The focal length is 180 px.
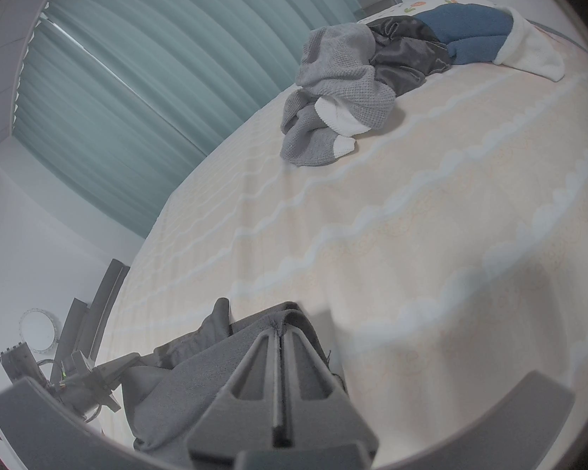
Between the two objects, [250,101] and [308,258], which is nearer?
[308,258]

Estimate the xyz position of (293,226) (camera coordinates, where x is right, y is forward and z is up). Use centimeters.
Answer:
(-0.1, 17.9, 0.8)

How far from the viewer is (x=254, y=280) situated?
169 millimetres

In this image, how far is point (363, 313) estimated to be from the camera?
0.101m

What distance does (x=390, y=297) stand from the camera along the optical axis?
0.319 ft

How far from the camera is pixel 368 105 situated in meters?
0.152

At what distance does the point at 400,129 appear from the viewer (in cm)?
16.5

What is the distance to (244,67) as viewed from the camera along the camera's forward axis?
929mm

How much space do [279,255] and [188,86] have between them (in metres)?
1.507

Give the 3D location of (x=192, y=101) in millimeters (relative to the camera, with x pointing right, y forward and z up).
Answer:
(-727, 1033, 985)

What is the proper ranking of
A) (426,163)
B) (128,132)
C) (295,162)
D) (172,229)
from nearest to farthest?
(426,163)
(295,162)
(172,229)
(128,132)

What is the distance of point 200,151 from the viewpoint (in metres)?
1.339

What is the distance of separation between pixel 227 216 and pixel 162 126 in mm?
1508

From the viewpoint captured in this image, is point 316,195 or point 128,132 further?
point 128,132

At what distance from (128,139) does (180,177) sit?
23.92 inches

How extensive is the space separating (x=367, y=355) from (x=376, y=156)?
16.8cm

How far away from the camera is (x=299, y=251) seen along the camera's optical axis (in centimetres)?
15.8

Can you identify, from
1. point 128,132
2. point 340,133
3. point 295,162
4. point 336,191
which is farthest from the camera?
point 128,132

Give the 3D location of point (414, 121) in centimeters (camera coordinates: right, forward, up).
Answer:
(13.2, 15.9, 12.0)

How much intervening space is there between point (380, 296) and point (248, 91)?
1.457 meters

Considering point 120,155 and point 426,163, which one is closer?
point 426,163

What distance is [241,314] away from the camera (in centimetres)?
15.3

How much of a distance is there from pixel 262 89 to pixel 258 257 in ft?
4.488
